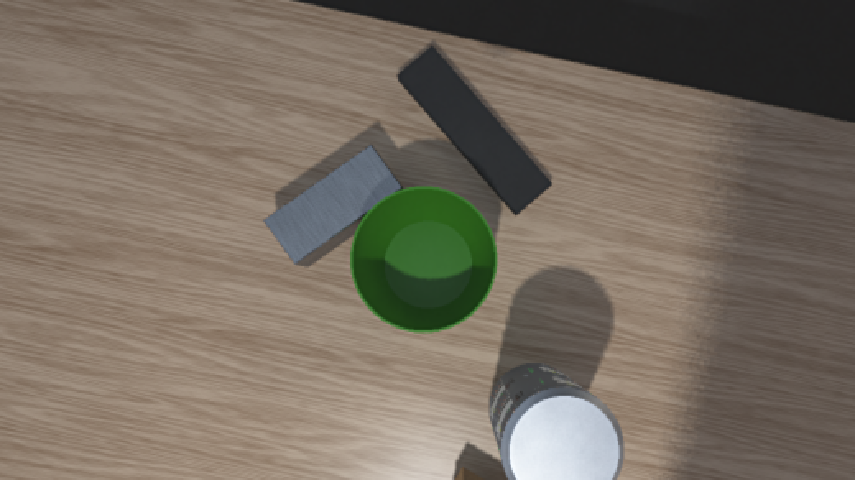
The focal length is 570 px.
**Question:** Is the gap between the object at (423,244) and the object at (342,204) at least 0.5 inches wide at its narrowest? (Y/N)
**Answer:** N.

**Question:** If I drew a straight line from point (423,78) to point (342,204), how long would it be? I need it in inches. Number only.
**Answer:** 4.5

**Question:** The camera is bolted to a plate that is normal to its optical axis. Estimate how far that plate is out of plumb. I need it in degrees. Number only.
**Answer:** 84

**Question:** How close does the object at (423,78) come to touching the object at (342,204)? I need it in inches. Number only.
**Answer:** 1.9

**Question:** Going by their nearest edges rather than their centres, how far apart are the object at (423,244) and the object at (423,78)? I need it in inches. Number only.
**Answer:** 1.4

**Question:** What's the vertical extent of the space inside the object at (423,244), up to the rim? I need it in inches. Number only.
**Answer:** 2.3

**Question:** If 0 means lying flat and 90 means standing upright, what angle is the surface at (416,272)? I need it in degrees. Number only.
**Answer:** 0

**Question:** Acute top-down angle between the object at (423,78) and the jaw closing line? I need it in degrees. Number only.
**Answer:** 48

